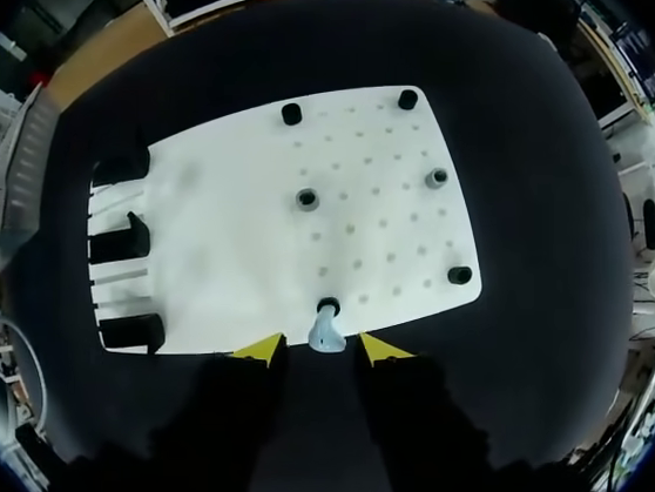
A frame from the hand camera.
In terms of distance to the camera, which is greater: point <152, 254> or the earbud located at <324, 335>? Point <152, 254>.
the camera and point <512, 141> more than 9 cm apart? Yep.
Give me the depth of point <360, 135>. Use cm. ~14.9 cm.
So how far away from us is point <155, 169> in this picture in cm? ~14.7 cm.
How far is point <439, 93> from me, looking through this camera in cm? ~15.9 cm.
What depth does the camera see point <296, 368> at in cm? ~14.0 cm.
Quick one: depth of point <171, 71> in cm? ~16.5 cm.
